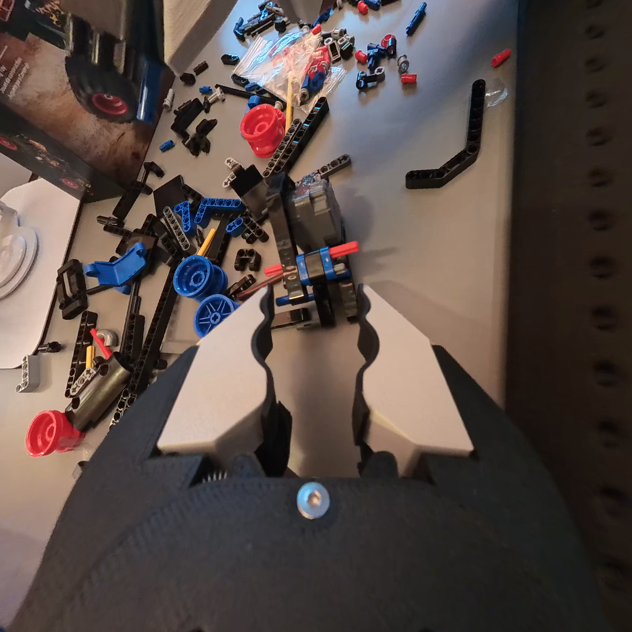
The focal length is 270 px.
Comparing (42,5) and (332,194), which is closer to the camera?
(332,194)

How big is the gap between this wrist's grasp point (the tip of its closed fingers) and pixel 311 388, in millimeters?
59

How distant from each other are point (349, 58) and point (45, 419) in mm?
368

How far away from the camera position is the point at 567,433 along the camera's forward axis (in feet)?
0.335

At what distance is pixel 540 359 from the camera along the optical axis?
11.3 cm

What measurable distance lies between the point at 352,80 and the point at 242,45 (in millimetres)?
148

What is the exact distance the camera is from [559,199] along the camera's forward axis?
12.4 centimetres

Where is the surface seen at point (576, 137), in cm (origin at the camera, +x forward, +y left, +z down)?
(12.8, -12.5, -8.6)

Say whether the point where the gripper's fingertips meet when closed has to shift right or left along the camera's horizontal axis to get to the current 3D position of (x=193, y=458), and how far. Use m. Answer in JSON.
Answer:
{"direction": "left", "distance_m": 0.028}

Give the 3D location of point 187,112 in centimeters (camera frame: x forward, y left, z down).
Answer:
(25.7, 12.5, -19.7)

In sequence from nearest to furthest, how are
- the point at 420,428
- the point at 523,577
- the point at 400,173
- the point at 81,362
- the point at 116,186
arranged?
1. the point at 523,577
2. the point at 420,428
3. the point at 400,173
4. the point at 81,362
5. the point at 116,186

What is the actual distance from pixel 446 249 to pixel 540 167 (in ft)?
0.181

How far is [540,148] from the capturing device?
135 mm

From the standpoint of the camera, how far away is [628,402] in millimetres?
98

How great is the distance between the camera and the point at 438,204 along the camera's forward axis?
0.162 meters

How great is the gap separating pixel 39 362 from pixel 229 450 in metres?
0.288

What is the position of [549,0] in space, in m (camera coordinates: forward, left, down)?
(0.154, -0.135, -0.183)

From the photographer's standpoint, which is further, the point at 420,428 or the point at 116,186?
the point at 116,186

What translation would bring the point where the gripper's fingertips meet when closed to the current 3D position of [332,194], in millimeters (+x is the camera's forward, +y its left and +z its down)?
(2, -9, -55)

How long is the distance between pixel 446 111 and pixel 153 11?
0.178m

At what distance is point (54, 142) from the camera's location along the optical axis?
208mm

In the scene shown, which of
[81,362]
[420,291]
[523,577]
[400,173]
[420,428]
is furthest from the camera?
[81,362]

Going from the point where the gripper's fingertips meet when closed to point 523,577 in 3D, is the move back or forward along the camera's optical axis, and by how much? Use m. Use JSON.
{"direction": "back", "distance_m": 0.111}

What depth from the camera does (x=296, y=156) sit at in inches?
8.05

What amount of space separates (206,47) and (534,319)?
40.2 cm

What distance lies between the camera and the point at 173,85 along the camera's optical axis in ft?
0.950

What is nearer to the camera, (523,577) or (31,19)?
(523,577)
